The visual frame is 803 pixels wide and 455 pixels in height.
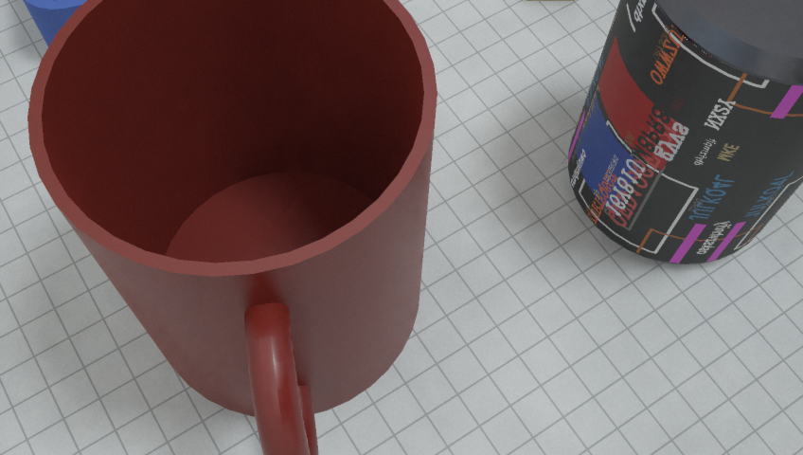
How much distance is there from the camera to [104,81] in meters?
0.22

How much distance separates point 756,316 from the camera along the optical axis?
290 millimetres

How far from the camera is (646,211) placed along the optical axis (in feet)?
0.89

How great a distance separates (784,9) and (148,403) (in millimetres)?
214

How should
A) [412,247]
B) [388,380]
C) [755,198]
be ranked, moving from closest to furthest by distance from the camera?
1. [412,247]
2. [755,198]
3. [388,380]

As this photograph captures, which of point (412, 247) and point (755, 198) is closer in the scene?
point (412, 247)

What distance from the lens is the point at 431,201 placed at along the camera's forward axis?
1.011 feet

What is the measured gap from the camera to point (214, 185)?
0.980ft

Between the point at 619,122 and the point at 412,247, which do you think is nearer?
the point at 412,247

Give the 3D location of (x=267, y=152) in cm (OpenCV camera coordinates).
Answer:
(-4.6, -2.6, 29.5)

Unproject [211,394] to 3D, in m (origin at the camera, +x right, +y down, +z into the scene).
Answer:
(-0.058, 0.051, 0.264)

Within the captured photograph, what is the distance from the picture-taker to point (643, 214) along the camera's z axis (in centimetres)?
27.4

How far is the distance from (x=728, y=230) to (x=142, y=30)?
0.607 ft

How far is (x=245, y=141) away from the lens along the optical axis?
286 millimetres

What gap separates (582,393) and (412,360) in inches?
2.20

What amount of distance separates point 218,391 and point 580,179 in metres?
0.14

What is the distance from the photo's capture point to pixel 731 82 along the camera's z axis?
21.0 cm

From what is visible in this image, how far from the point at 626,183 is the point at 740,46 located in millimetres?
72

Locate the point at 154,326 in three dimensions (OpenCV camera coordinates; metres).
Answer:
(-0.063, 0.025, 0.219)

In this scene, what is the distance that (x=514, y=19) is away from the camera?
0.35 m

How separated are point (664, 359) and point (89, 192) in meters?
0.18

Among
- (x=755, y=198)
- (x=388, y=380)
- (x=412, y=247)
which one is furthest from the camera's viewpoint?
(x=388, y=380)
